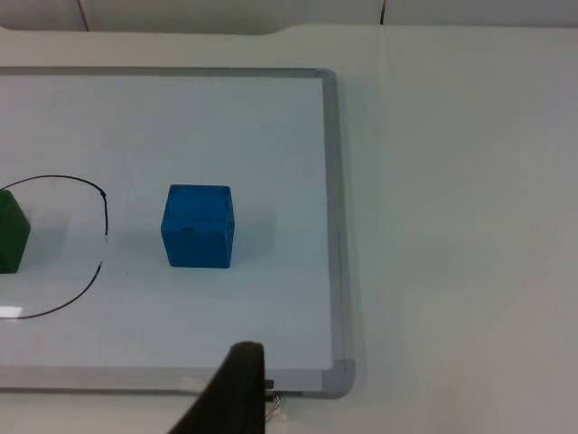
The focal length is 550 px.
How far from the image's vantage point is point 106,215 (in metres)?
0.498

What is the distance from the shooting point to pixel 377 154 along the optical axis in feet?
1.814

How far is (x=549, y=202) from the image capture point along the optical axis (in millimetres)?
507

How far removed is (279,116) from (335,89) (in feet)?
0.255

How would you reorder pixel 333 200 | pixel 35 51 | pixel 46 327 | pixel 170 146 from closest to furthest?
pixel 46 327 → pixel 333 200 → pixel 170 146 → pixel 35 51

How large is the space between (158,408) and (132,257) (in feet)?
0.446

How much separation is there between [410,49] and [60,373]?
1.721ft

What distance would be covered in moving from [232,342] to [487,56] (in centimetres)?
47.1

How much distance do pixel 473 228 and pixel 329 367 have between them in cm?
19.1

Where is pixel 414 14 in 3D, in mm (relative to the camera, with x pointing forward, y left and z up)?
(722, -164, 283)

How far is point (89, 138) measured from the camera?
565 millimetres

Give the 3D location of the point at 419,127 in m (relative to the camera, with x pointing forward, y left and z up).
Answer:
(0.578, -0.138, 0.110)

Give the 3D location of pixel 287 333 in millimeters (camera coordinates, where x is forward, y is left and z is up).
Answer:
(419, 0, -77)

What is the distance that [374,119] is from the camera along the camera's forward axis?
58.7cm

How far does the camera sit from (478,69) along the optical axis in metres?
0.643

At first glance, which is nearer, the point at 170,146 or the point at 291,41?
the point at 170,146

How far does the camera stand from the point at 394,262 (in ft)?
1.530

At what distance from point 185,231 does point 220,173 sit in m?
0.126

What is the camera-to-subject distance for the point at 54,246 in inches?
18.79

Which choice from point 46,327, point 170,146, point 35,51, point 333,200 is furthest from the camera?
point 35,51

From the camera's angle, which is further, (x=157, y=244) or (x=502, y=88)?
(x=502, y=88)

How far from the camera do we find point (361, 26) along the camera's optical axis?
0.706 metres

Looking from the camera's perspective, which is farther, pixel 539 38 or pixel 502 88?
pixel 539 38
